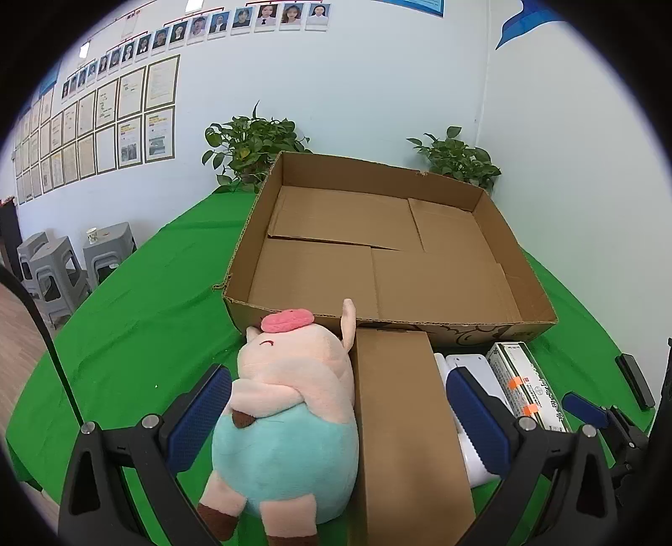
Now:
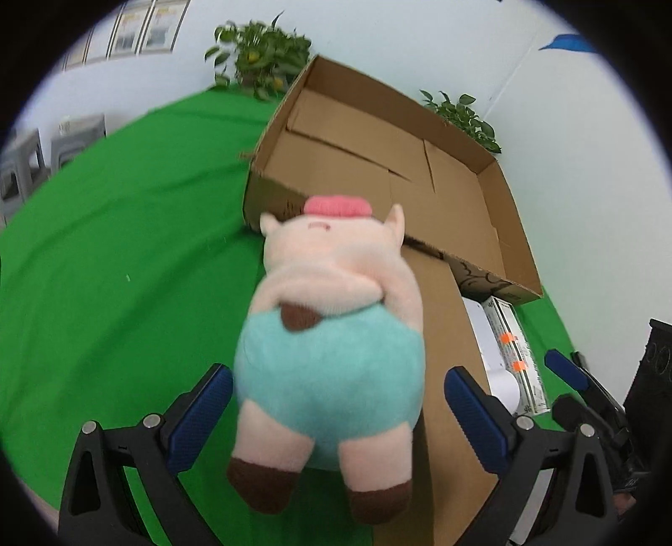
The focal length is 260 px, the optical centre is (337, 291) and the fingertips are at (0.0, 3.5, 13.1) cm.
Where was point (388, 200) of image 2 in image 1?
[369, 280]
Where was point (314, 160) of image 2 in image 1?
[297, 260]
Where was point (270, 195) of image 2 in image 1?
[248, 313]
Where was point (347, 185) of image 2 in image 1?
[329, 277]
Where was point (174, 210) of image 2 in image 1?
[187, 327]
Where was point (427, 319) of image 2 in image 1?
[377, 400]
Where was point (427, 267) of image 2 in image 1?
[396, 344]
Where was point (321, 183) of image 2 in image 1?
[303, 284]
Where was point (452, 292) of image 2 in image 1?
[426, 360]
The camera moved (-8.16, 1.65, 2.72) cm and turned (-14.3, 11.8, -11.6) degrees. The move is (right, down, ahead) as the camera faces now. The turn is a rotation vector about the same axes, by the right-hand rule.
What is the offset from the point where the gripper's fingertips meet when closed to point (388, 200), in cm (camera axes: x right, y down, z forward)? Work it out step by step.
Match in image 1: (369, 280)
Lens distortion: small
Without the rotation = (369, 280) rotated by (14.3, -11.8, 11.6) degrees = (324, 215)
Parallax in x = 324 - 388 = -64 px
Pixels from centre = 324 - 337 = -13 px
Depth = (focal length * move right - pixels from centre * move ahead) / parallax = (260 * (-8.16) - (-13) * 2.72) / (-64) = (-2121.6 - (-35.36)) / (-64) = -2086.24 / (-64) = 32.6 cm
Right of the camera ≈ 6.7 cm
Down from the camera ≈ -12.0 cm
From the fingertips = (right, down, depth) - fingertips = (6.7, -12.0, 32.6) - (0.0, 3.5, 13.1) = (6.7, -15.5, 19.5) cm
Between the fingers? no
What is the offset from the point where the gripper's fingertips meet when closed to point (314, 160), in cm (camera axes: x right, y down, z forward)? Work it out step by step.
Match in image 1: (297, 260)
Lens distortion: small
Without the rotation = (297, 260) rotated by (14.3, -11.8, 11.6) degrees = (250, 173)
Parallax in x = 250 - 314 = -64 px
Pixels from centre = 250 - 337 = -87 px
Depth = (focal length * move right - pixels from centre * move ahead) / parallax = (260 * (-8.16) - (-87) * 2.72) / (-64) = (-2121.6 - (-236.64)) / (-64) = -1884.96 / (-64) = 29.5 cm
Right of the camera ≈ -2.9 cm
Down from the camera ≈ -16.5 cm
From the fingertips = (right, down, depth) - fingertips = (-2.9, -16.5, 29.5) - (0.0, 3.5, 13.1) = (-2.9, -20.0, 16.4) cm
Between the fingers? no
